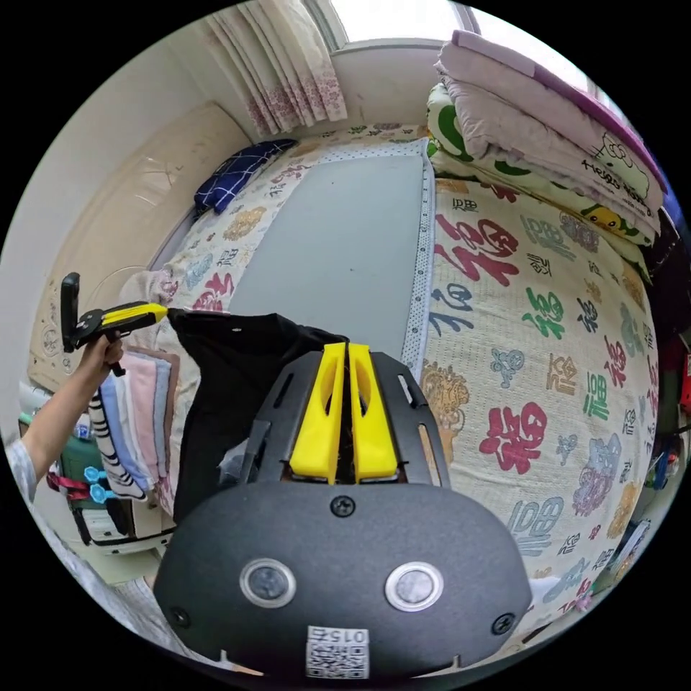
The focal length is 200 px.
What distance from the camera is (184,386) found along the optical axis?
0.501 ft

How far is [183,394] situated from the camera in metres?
0.151
